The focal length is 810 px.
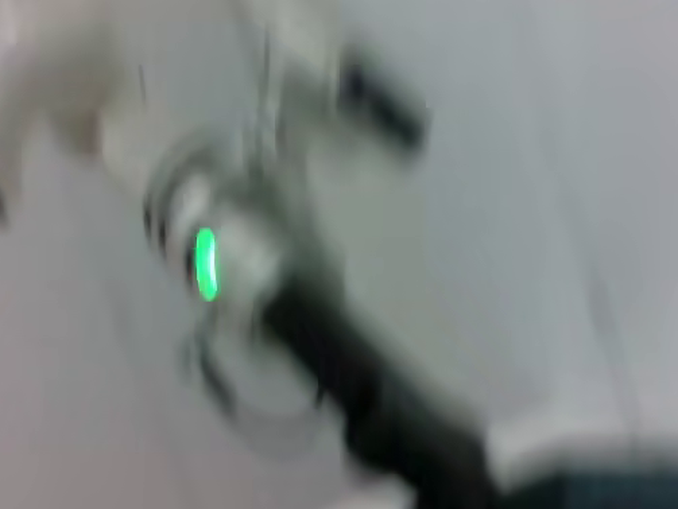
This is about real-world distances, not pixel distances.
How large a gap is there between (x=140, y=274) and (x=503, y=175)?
92.0 centimetres

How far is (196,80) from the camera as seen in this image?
1501mm

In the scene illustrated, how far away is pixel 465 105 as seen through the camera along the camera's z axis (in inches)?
30.49

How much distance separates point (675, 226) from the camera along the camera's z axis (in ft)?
1.867

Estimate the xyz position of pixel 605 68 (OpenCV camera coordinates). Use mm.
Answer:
(187, -131, 576)

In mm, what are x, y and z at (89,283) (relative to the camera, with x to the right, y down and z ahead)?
(-453, 53, 1494)

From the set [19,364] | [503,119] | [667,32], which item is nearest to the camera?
[667,32]

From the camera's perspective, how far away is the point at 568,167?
2.167ft

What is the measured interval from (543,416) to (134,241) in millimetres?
899

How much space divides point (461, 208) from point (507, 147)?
0.143 m

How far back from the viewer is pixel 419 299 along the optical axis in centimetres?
108.3

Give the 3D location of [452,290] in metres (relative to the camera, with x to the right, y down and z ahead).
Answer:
(0.135, 0.043, 0.967)

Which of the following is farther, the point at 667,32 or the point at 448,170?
the point at 448,170

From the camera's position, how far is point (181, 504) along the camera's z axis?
5.072ft

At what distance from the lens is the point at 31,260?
1.472 metres

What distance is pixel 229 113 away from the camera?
4.976 feet

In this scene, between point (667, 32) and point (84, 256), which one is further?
point (84, 256)

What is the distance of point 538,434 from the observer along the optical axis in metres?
0.871

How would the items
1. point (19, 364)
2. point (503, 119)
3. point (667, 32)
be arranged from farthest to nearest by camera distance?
1. point (19, 364)
2. point (503, 119)
3. point (667, 32)

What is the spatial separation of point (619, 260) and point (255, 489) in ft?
3.619

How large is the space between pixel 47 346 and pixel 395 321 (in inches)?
26.48

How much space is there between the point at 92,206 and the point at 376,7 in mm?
796

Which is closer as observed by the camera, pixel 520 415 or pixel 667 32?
pixel 667 32
